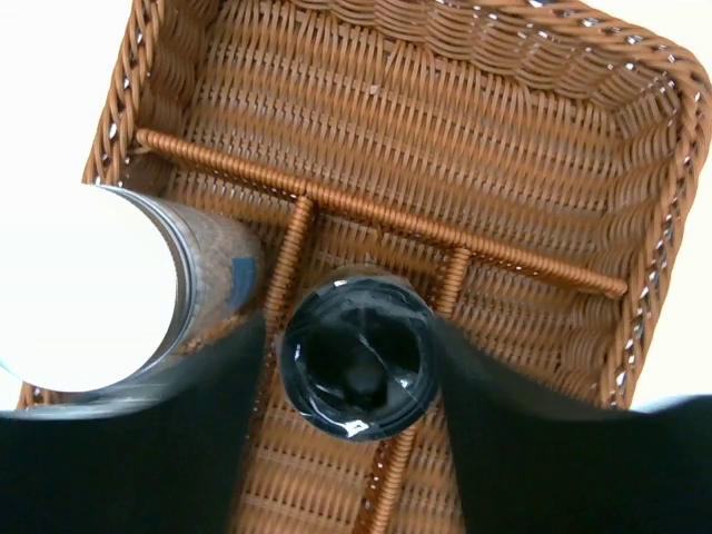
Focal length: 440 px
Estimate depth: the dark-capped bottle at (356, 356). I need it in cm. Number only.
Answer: 15.0
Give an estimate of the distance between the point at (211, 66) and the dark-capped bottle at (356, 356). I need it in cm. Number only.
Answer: 20.7
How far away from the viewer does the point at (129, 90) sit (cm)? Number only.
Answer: 21.1
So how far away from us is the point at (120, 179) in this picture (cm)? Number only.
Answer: 21.5
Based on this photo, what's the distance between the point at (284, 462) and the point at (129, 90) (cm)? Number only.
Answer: 22.5
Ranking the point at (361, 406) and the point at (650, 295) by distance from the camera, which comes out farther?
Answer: point at (650, 295)
